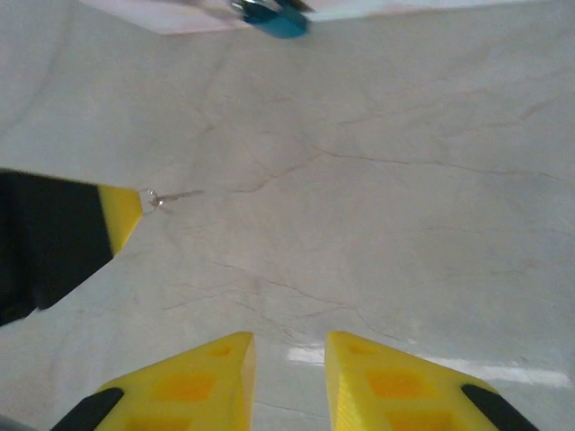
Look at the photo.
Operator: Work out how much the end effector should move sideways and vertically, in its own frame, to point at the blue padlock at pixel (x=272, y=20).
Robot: 7 millimeters left, 82 millimeters up.
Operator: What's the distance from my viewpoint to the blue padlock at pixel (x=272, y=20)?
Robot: ~157 millimeters.
